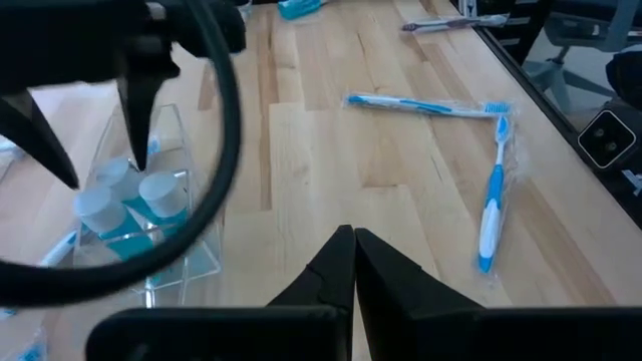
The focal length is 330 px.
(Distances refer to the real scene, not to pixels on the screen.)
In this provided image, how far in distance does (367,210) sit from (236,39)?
180mm

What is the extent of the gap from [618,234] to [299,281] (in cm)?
33.5

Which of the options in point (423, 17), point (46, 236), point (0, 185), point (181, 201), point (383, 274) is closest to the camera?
point (383, 274)

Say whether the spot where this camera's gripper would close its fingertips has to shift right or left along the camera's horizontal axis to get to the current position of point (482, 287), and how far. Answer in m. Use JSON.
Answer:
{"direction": "right", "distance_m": 0.113}

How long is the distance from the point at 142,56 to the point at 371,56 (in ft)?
1.125

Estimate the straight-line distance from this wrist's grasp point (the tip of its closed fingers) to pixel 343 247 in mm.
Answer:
22

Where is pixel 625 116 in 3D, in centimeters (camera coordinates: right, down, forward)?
(27.4, -6.0, 29.2)

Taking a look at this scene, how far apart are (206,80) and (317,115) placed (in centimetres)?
16.4

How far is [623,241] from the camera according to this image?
0.897 feet

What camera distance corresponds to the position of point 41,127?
174 mm

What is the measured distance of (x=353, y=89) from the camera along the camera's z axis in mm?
409

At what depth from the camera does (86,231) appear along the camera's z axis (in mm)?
284

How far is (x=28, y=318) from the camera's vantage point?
24.2 centimetres

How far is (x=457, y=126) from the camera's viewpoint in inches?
14.32

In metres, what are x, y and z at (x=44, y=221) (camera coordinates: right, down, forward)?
(-0.257, 0.035, 0.295)

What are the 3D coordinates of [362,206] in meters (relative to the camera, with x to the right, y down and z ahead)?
(0.036, 0.021, 0.300)

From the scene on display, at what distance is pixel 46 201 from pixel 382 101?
0.362 metres

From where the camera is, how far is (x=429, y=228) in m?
0.285

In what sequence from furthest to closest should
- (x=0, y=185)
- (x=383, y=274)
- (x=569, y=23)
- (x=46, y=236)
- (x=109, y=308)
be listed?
(x=569, y=23) → (x=0, y=185) → (x=46, y=236) → (x=109, y=308) → (x=383, y=274)

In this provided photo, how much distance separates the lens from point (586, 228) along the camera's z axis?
0.282 metres

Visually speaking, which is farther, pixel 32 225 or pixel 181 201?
pixel 32 225

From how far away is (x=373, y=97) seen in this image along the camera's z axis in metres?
0.384

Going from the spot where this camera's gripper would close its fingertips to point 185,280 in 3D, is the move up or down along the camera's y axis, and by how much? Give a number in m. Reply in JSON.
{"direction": "down", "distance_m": 0.059}

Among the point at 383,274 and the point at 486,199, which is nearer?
the point at 383,274

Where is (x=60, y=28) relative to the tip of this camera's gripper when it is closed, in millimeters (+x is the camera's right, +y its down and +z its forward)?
(-103, -74, 4)

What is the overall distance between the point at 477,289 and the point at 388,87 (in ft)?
0.858

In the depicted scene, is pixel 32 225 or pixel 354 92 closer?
pixel 32 225
